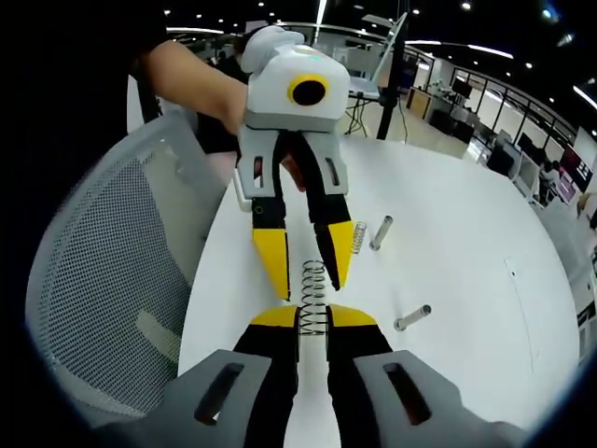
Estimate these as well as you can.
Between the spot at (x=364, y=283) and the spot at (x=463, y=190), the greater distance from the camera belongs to the spot at (x=463, y=190).
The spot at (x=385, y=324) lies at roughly 19.4cm from the camera.
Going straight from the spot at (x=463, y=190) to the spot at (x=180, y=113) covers 66.3cm.
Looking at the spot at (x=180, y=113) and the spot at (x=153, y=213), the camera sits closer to the spot at (x=153, y=213).
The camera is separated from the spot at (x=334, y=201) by 14.6cm.
